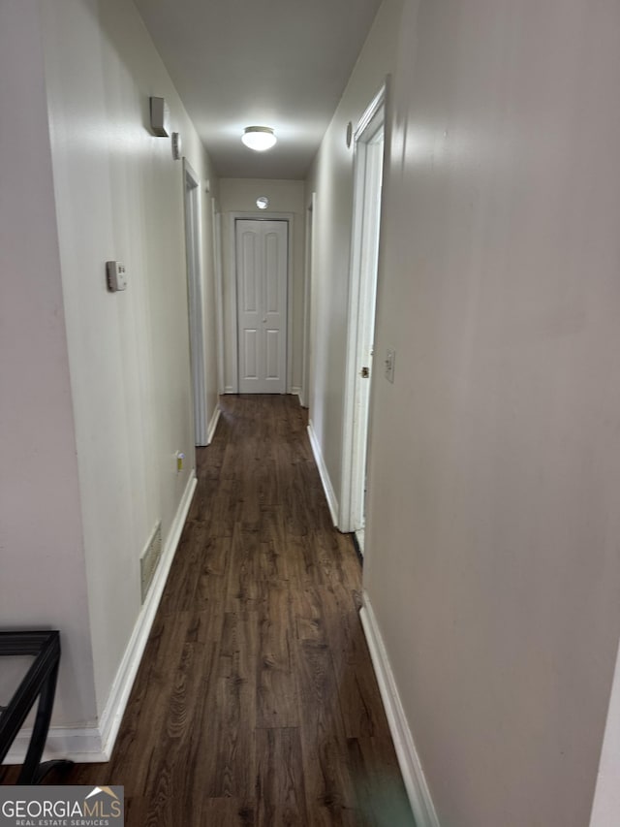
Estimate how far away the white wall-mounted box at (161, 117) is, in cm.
229.1
